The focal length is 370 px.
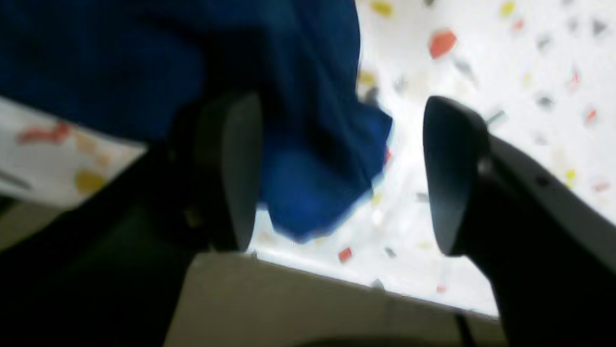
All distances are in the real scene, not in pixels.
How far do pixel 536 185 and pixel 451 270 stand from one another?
6.18 inches

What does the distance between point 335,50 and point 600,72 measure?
0.415 feet

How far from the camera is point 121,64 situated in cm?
14.0

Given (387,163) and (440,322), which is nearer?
(387,163)

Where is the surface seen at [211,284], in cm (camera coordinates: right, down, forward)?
(-31.0, 36.1, 126.2)

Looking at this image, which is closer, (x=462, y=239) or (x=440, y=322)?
(x=462, y=239)

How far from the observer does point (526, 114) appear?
0.558 ft

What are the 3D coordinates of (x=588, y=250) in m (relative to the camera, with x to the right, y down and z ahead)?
(0.044, 0.012, 0.055)

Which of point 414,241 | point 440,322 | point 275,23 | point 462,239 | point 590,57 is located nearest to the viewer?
point 462,239

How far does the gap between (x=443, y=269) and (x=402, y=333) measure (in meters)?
1.314

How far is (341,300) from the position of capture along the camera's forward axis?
129.8 cm

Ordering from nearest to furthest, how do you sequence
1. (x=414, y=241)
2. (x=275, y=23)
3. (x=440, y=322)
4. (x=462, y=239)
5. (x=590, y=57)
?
(x=462, y=239) → (x=275, y=23) → (x=590, y=57) → (x=414, y=241) → (x=440, y=322)

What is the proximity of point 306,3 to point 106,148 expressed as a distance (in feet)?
0.370

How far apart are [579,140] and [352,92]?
12.2 cm

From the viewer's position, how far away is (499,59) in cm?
15.7

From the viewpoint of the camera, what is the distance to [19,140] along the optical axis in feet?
0.568

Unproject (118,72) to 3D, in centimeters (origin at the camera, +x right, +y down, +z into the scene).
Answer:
(-7.1, -3.8, 14.2)

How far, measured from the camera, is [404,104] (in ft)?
0.552

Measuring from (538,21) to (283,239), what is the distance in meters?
0.156

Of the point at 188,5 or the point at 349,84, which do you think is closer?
the point at 188,5

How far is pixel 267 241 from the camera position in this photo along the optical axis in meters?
0.193

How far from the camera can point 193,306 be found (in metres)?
1.310

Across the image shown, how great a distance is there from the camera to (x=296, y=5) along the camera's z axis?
0.130 meters
